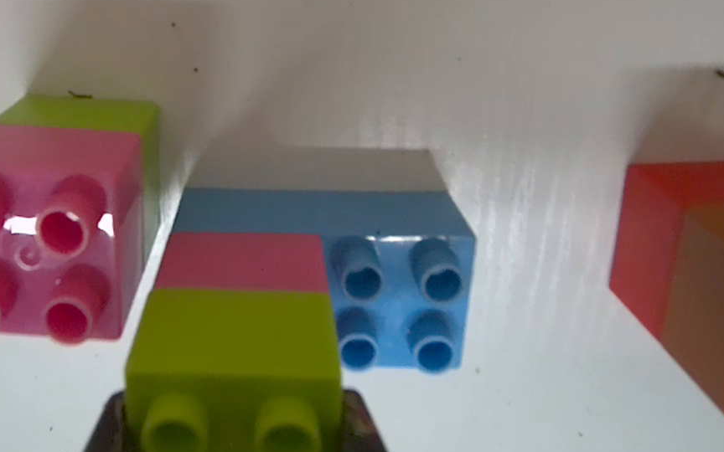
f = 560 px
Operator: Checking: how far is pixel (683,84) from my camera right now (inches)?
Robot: From where the picture was taken, pixel (683,84) is about 5.5 in away.
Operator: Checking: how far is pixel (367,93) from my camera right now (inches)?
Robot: From where the picture was taken, pixel (367,93) is about 5.0 in away.
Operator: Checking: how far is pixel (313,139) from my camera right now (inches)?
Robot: From where the picture was taken, pixel (313,139) is about 5.1 in away.
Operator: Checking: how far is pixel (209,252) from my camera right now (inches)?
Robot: From where the picture was taken, pixel (209,252) is about 4.2 in away.
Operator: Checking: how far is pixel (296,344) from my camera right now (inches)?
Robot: From where the picture was taken, pixel (296,344) is about 3.5 in away.
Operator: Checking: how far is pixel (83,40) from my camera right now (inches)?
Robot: From where the picture was taken, pixel (83,40) is about 4.3 in away.
